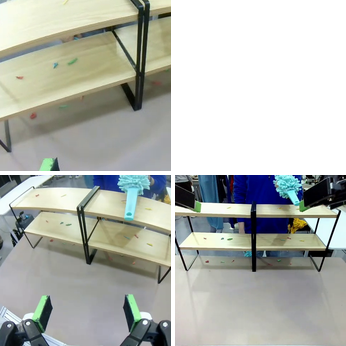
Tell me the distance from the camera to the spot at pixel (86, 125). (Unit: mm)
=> 679 mm
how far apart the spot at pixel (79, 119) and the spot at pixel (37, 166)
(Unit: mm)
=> 189 mm
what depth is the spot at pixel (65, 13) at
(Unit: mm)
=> 456 mm
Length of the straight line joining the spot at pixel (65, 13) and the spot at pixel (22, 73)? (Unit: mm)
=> 240 mm
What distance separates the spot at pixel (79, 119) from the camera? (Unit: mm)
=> 698 mm
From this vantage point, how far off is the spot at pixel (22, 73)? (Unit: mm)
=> 624 mm
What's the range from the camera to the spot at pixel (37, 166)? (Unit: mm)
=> 619 mm
